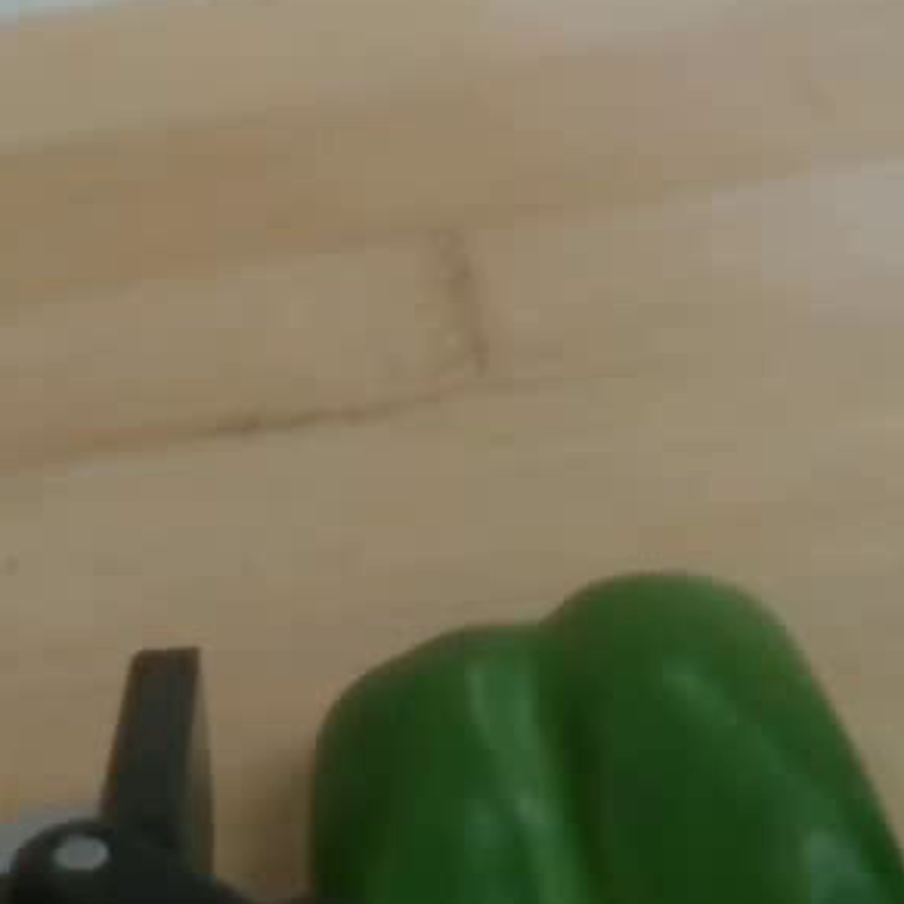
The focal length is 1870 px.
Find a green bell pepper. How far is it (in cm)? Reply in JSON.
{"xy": [608, 794], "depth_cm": 18.4}
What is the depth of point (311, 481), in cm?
25.4
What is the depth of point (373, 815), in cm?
18.9
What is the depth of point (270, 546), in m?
0.252
